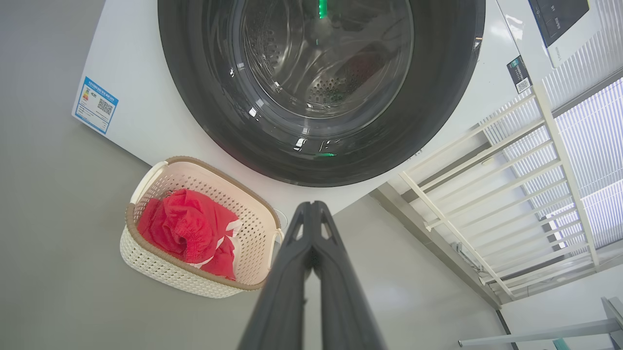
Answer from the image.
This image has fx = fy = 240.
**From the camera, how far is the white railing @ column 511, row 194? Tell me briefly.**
Depth: 1.609 meters.

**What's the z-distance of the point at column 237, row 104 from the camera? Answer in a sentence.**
The camera is 0.429 meters from the point at column 237, row 104.

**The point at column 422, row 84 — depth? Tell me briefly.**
0.378 meters from the camera.

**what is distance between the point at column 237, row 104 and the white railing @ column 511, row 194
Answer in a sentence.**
I'd say 1.960 meters.

